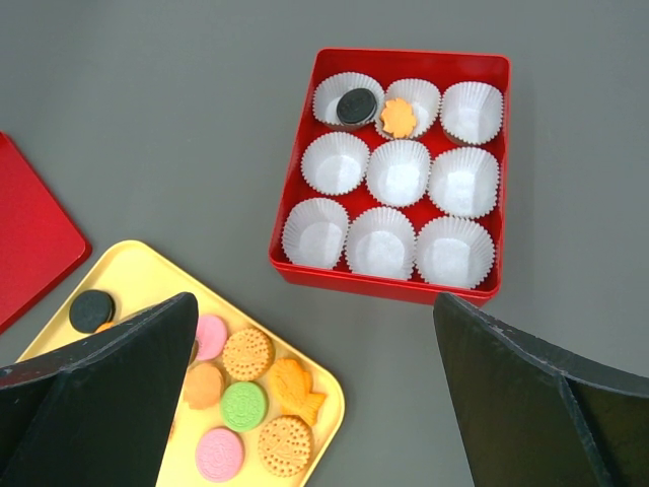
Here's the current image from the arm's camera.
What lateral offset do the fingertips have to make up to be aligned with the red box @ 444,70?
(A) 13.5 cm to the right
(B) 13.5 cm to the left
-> A
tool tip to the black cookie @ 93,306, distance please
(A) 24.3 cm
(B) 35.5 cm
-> B
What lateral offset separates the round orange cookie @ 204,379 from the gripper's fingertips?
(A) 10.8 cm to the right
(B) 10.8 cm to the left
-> B
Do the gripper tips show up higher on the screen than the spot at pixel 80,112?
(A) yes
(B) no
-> B
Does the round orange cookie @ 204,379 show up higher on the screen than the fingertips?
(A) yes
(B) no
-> B
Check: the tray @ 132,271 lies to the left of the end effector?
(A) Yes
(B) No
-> A
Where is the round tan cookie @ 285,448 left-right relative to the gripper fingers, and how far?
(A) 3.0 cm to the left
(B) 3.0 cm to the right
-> A
